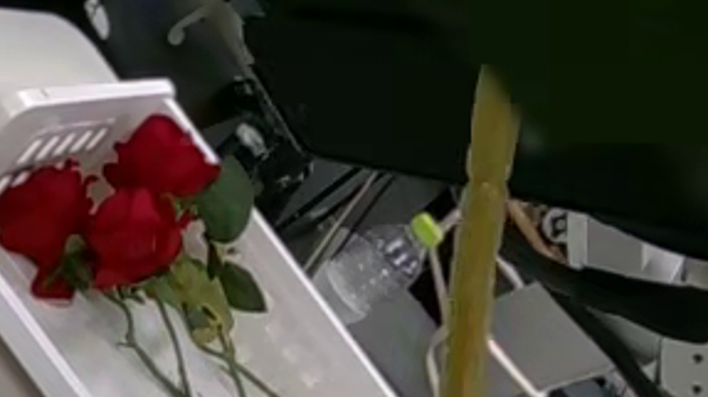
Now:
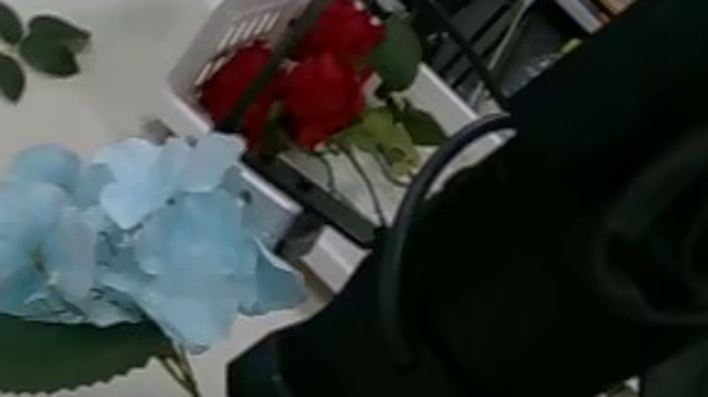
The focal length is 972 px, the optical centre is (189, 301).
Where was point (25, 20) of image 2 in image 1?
out of view
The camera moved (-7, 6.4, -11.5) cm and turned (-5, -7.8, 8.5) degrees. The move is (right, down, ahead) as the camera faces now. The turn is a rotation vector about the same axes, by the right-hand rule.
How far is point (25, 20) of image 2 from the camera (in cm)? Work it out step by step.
In image 1: out of view, so can't triangulate
Depth ≈ 78.5 cm
